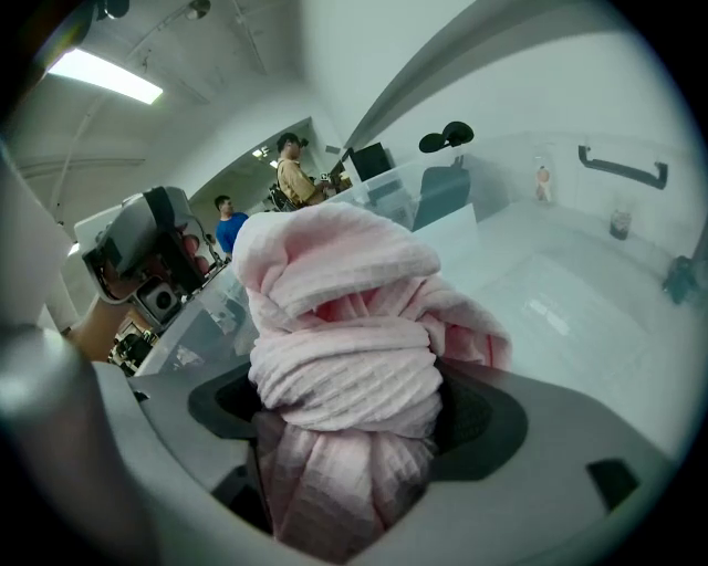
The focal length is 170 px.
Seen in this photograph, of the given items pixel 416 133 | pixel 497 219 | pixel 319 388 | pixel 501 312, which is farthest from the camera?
pixel 416 133

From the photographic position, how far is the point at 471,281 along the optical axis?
1.043ft

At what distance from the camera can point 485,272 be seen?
12.30 inches

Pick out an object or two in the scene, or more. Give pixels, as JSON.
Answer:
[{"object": "pink cloth", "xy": [344, 333]}]

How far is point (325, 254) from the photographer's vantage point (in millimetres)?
70

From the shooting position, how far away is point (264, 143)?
76.24 inches

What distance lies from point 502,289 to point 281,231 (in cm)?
41.6

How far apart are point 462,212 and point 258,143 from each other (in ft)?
9.433

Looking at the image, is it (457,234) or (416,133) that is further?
(416,133)

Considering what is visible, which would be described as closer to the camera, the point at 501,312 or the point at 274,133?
the point at 501,312

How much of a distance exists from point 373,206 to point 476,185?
0.701 ft

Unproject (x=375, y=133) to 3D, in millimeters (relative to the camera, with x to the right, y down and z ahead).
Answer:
(253, -1433, 1325)

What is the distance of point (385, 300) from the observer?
7.7 centimetres

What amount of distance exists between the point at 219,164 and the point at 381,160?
7.893 ft

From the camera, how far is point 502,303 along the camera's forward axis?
0.870ft

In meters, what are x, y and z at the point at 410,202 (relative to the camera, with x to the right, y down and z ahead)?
(0.102, -0.128, 0.256)

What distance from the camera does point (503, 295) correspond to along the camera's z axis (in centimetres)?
27.3

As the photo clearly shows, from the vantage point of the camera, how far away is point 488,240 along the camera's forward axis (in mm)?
311
